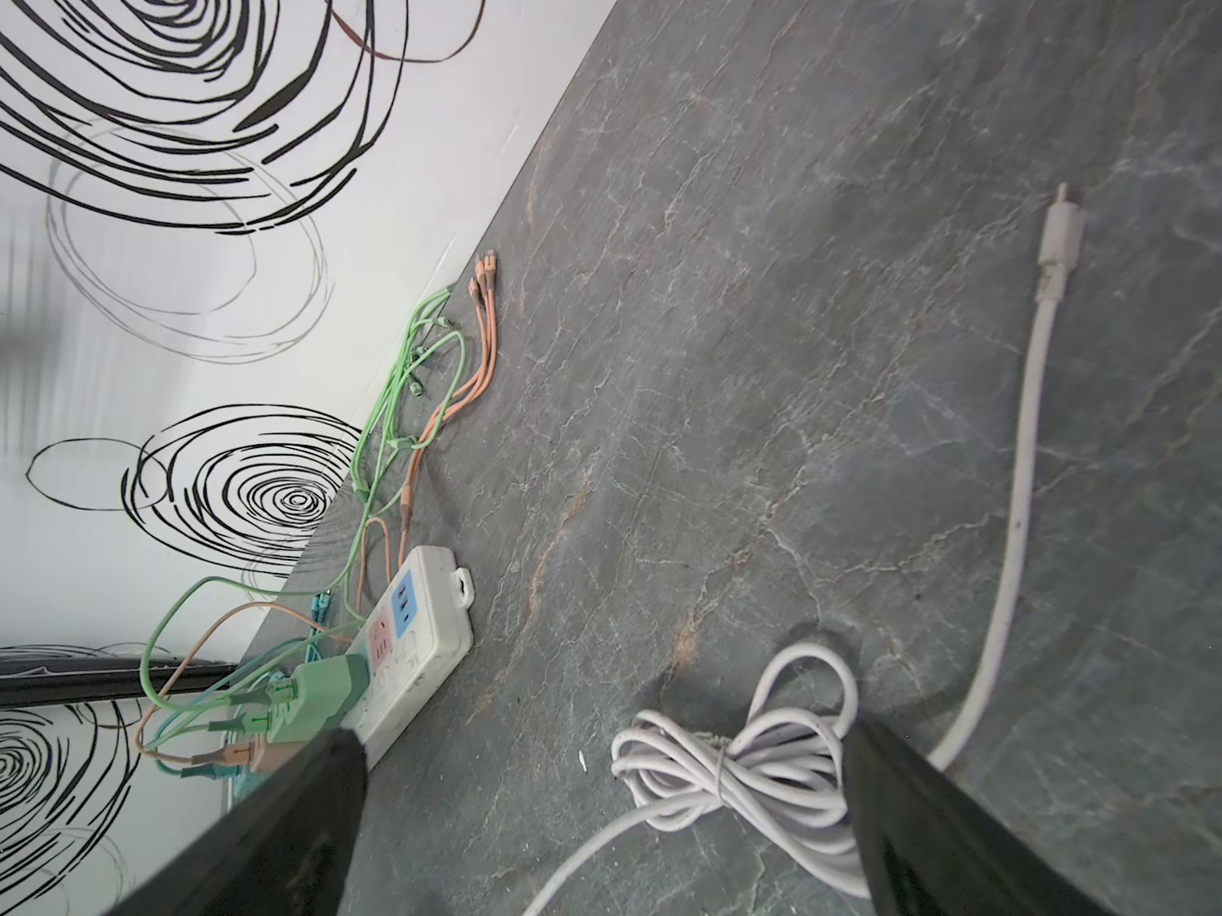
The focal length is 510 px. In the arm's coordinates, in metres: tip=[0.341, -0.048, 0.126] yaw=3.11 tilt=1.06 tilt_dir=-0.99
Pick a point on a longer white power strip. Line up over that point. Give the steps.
Longer white power strip: at (415, 639)
Going straight down, the gripper lands at: (849, 705)
Error right in the picture ≈ -0.269 m
Error up in the picture ≈ 0.020 m
Picture right, in the arm's axes = (cos(yaw), sin(yaw)) = (cos(3.11), sin(3.11)) = (-1.000, 0.032)
Picture up, in the arm's axes = (-sin(yaw), cos(yaw)) = (-0.032, -1.000)
Move = error right * picture right + error up * picture up = -0.269 * (-1.000, 0.032) + 0.020 * (-0.032, -1.000) = (0.268, -0.029) m
New position = tip + move = (0.341, -0.048) + (0.268, -0.029) = (0.609, -0.077) m
Distance to move = sqrt(0.268^2 + (-0.029)^2) = 0.270 m
Already lined up (within 0.02 m)? 0.270 >= 0.02, so no
